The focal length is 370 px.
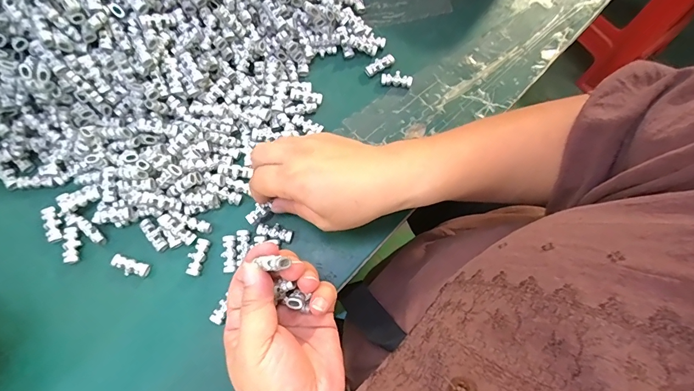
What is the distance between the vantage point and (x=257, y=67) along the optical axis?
1.124 feet

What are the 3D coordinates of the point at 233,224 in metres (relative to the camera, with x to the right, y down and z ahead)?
(-0.098, 0.025, 0.317)

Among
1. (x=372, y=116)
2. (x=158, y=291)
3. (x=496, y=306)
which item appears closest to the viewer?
(x=496, y=306)

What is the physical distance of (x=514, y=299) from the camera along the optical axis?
0.649 feet

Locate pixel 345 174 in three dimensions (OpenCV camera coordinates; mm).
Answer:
(-1, -14, 258)

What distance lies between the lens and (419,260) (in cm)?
39.0

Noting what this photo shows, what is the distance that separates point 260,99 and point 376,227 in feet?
0.520

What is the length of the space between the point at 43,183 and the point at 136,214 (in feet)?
0.288

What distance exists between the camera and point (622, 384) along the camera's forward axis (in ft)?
0.485

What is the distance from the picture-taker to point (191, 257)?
306 millimetres

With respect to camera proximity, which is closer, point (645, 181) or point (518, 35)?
point (645, 181)

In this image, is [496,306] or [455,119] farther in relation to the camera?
[455,119]

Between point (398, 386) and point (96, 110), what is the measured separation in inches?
12.71

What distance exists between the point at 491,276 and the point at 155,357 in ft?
0.843

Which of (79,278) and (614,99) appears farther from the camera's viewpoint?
(79,278)

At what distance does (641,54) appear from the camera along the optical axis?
1132 millimetres

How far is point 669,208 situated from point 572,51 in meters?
1.162

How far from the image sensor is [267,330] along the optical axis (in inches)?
8.66

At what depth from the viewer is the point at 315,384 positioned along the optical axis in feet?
0.740

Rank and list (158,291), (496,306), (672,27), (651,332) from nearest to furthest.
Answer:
(651,332), (496,306), (158,291), (672,27)

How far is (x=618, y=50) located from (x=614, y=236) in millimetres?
1190

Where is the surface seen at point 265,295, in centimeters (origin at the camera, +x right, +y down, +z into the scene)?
(-5.0, 6.1, 22.8)

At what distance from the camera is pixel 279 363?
212 millimetres
